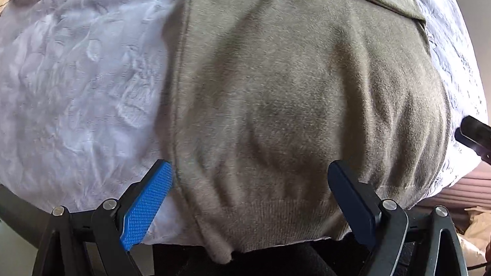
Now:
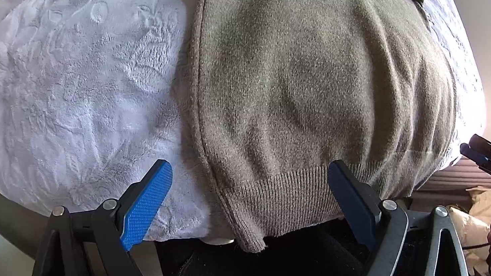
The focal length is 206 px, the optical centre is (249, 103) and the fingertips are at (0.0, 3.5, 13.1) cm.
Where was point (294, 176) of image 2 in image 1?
[258, 206]
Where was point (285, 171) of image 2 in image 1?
[249, 201]
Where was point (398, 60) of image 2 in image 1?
[378, 99]
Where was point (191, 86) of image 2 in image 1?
[169, 127]
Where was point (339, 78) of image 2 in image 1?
[307, 122]
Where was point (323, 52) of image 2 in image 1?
[293, 96]
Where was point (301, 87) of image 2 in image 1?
[267, 130]
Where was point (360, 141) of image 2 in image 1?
[324, 181]
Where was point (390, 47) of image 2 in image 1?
[372, 85]
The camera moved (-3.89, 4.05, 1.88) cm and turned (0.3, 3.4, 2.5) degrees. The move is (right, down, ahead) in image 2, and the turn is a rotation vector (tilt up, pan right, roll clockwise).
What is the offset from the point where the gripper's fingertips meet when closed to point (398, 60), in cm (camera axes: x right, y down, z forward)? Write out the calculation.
In image 1: (378, 99)
Lens distortion: too large to triangulate
Estimated depth ≈ 18.6 cm
Right of the camera ≈ 17.0 cm
Down from the camera ≈ -4.9 cm
From the fingertips = (right, down, depth) − fingertips = (17.0, -4.9, 18.6) − (0.0, 3.5, 13.1) = (17.0, -8.4, 5.5) cm
Would the fingertips close on that exact spot? no
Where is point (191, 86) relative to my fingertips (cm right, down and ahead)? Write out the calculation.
In image 1: (169, 127)
Lens distortion: small
Without the rotation = (169, 127) rotated by (-0.3, -3.4, -2.5) degrees = (156, 133)
Disparity in y = 133 − 86 = 47 px
Pixels from centre = 133 − 103 = 30 px
Depth = (focal length × move down − pixels from centre × move ahead) ÷ disparity = (206 × 4.05 − 30 × 1.88) ÷ 47 = (834.3 − 56.4) ÷ 47 = 777.9 ÷ 47 = 16.6 cm
Right of the camera ≈ -4.9 cm
Down from the camera ≈ -1.4 cm
From the fingertips = (right, down, depth) − fingertips = (-4.9, -1.4, 16.6) − (0.0, 3.5, 13.1) = (-4.9, -4.9, 3.5) cm
Would the fingertips close on that exact spot? no
